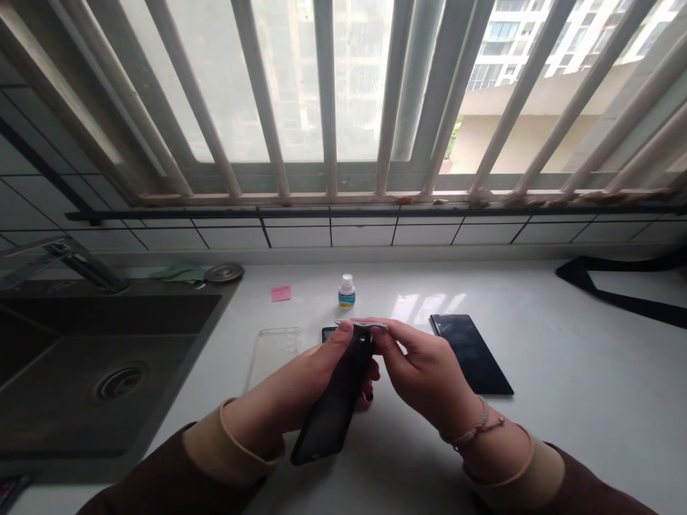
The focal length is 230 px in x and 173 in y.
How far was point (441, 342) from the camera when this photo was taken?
240 millimetres

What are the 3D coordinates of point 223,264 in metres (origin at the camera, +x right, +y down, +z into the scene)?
(-0.295, 0.022, 0.562)

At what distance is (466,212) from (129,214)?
2.380 feet

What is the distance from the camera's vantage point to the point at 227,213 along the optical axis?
1.600 ft

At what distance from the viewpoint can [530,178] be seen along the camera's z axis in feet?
1.549

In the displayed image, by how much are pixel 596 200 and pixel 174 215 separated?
89.3 centimetres

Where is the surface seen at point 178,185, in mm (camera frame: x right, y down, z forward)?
(-332, -194, 458)

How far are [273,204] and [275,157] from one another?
11.6 cm

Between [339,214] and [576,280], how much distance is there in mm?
576

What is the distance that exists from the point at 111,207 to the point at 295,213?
37.3 cm

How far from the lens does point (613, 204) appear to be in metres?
0.498

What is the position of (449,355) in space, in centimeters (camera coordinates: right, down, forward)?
(10.8, 13.3, 23.3)

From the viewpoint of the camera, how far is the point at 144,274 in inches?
22.31

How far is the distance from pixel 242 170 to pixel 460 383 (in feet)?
1.794

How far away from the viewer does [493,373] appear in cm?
33.8

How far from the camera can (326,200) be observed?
18.97 inches

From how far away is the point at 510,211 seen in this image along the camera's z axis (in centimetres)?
50.5

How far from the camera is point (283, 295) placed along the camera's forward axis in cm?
48.3
